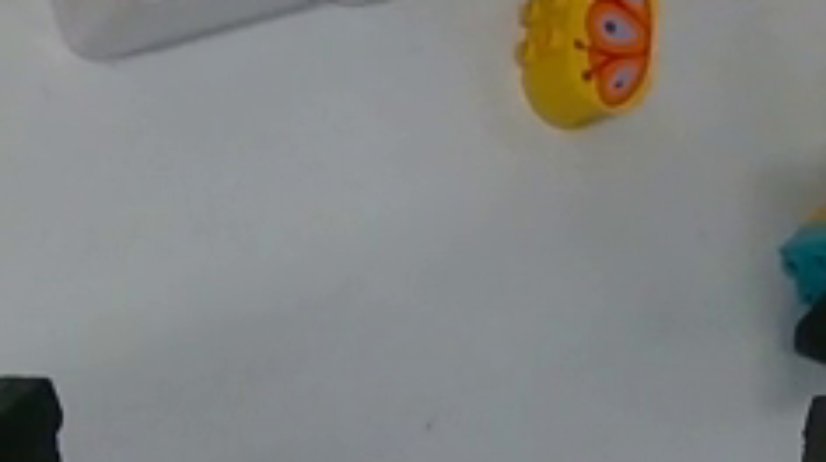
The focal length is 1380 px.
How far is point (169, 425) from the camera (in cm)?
43.7
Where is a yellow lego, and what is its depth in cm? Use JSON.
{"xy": [589, 26], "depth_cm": 50.3}
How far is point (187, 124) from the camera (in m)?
0.454
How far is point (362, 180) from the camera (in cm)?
48.3
